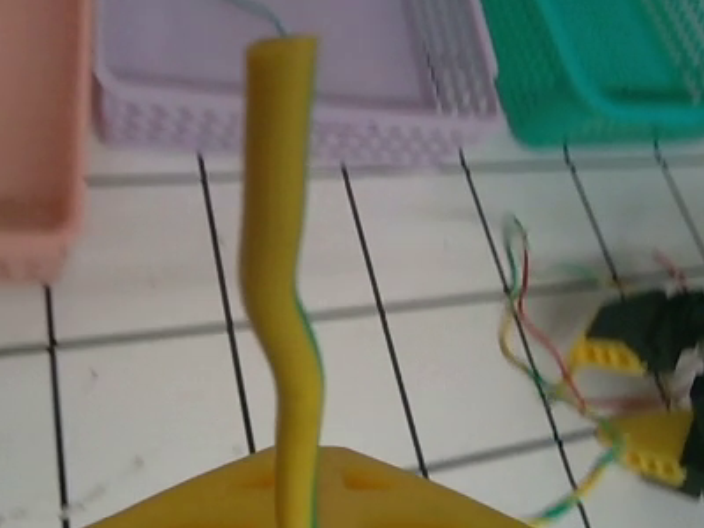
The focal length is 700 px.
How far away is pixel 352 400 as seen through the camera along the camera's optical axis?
420 mm

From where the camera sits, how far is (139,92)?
35.6cm

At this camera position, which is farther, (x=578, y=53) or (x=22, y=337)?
(x=578, y=53)

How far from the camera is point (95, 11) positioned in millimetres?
360

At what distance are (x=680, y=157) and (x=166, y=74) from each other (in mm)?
444

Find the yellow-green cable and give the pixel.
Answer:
(277, 242)

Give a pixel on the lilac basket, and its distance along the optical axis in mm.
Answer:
(164,117), 387 mm

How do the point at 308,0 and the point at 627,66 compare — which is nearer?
the point at 308,0

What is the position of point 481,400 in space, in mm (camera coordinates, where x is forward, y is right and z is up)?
(453, 81, -86)

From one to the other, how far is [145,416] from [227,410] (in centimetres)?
4.5

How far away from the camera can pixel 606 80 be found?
0.623 meters

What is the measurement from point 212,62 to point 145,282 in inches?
6.73

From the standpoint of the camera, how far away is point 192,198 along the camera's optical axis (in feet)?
1.415

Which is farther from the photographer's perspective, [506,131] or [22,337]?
[506,131]

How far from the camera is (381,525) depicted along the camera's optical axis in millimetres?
73

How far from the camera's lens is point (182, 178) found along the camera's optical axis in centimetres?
43.4

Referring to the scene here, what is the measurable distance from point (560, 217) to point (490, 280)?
0.093 m

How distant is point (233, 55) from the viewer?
1.588 ft

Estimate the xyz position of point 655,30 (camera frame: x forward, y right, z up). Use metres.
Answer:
(0.661, 0.284, 0.219)
